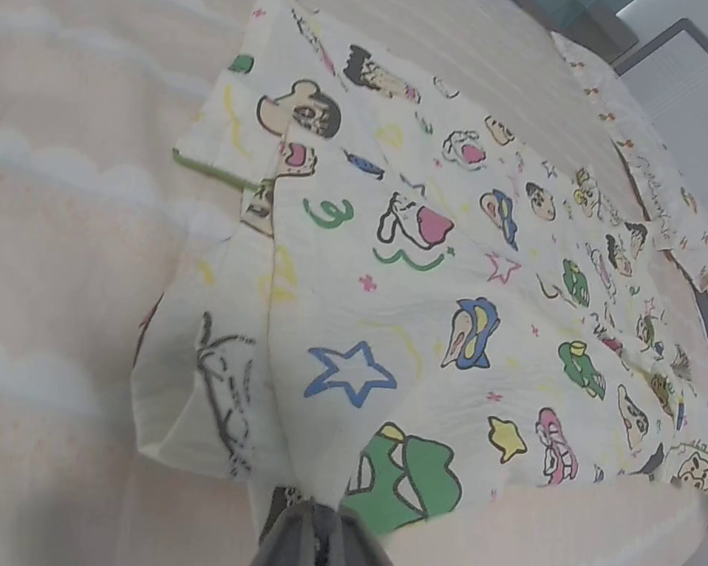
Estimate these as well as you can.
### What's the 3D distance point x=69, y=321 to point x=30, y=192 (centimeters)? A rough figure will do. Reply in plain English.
About 5 centimetres.

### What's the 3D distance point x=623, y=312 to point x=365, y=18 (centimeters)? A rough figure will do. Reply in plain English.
About 39 centimetres.

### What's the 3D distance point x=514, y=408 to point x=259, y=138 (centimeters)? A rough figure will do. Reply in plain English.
About 17 centimetres.

